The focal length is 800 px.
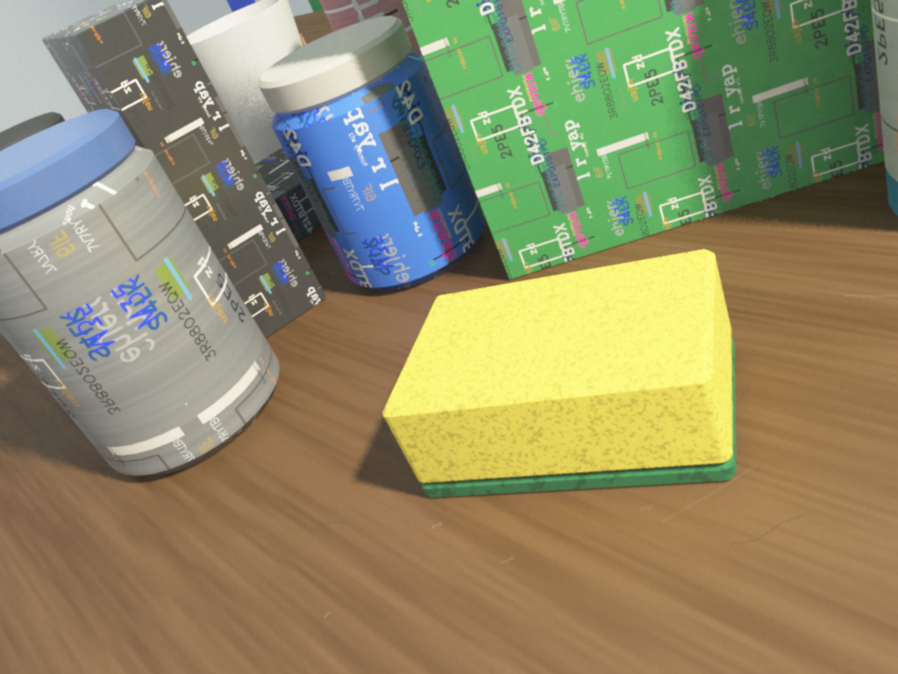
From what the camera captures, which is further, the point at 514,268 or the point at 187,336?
the point at 514,268

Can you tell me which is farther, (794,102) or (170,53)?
(170,53)

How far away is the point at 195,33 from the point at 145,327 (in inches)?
14.43

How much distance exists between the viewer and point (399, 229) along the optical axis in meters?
0.362

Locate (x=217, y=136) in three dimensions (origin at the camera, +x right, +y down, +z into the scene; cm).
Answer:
(-10.3, -8.9, 35.7)

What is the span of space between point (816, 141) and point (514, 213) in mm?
122

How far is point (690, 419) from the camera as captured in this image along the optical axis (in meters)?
0.211

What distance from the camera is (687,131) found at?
31.6 cm

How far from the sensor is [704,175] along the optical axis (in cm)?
32.6

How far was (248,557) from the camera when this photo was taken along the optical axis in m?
0.270

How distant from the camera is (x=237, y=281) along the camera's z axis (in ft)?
1.248

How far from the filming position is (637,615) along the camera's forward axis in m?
0.199

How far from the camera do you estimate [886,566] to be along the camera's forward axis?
0.185m

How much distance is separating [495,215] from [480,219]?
0.053 metres

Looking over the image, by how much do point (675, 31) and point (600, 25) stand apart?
2.8 cm

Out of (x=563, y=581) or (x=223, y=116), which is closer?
(x=563, y=581)

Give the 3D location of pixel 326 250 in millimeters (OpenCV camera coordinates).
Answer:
(-70, -49, 460)

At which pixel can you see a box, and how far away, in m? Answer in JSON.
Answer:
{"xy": [190, 147], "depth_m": 0.352}
